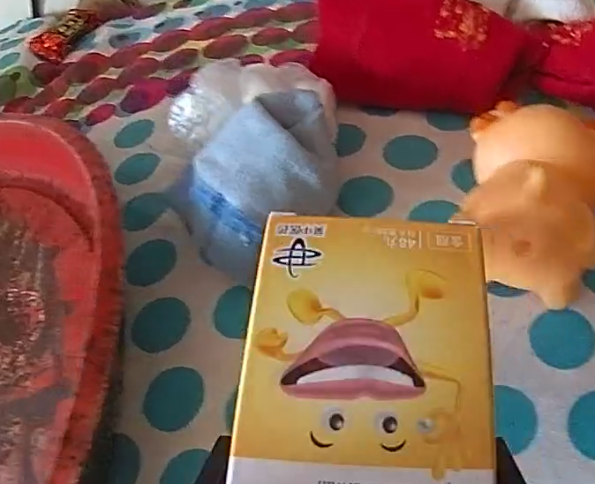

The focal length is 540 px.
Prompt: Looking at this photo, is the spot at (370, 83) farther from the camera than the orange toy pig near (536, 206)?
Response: Yes.

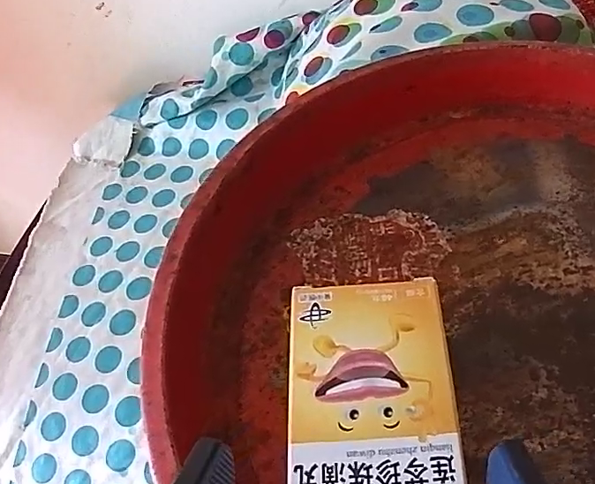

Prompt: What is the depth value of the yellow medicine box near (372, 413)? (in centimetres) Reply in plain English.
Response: The yellow medicine box near (372, 413) sits about 15.0 centimeters away.

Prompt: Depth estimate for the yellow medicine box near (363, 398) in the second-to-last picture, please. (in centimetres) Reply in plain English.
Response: 9.7 centimeters or so.

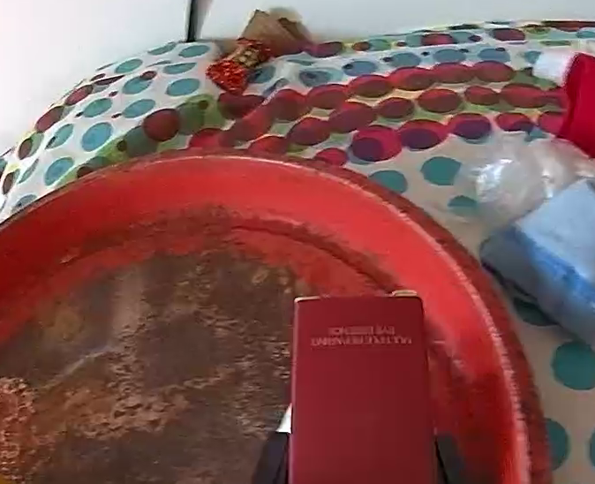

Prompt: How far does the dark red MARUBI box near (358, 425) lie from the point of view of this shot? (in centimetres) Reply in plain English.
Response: It's 10.1 centimeters away.

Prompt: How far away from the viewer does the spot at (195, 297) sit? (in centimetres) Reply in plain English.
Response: Roughly 26.6 centimeters.

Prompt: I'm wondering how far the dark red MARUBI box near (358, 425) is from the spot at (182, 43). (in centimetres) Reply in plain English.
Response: Close to 39.9 centimeters.

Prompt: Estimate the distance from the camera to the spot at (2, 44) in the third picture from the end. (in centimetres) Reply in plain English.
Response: It's 37.6 centimeters away.

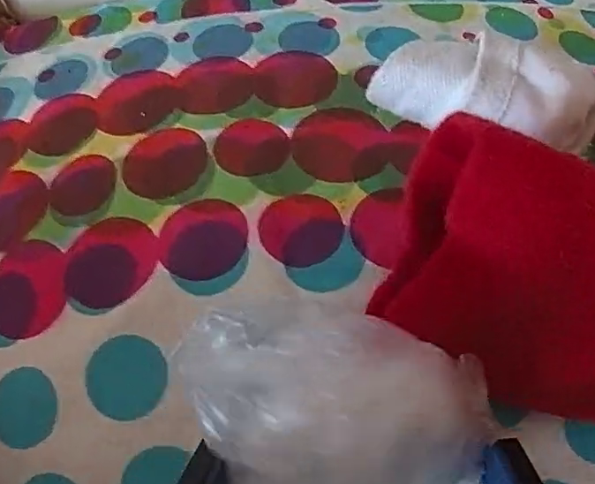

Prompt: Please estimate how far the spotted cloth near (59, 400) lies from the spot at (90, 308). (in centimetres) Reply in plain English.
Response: That's roughly 2.9 centimeters.

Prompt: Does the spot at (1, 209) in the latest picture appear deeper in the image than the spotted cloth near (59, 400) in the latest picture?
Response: Yes.

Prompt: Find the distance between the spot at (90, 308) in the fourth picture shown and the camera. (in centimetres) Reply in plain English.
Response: 15.2 centimeters from the camera.

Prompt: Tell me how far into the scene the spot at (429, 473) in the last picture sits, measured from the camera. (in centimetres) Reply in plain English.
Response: 10.7 centimeters, roughly.

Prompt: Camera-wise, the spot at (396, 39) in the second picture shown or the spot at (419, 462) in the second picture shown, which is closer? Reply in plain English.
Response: The spot at (419, 462) in the second picture shown, by the look of it.

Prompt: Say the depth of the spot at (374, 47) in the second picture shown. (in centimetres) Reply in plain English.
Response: Depth: 32.6 centimeters.

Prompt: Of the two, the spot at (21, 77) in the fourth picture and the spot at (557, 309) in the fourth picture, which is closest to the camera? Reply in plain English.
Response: the spot at (557, 309) in the fourth picture

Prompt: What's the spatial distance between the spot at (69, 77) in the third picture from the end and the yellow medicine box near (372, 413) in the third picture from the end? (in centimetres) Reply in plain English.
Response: It's about 63.6 centimeters.

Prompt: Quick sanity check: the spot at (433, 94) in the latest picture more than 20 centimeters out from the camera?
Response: No.

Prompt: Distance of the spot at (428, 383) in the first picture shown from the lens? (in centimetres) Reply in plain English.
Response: I'd say 9.8 centimeters.

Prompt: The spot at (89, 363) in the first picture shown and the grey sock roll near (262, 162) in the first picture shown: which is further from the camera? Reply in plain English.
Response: I'd go with the grey sock roll near (262, 162) in the first picture shown.

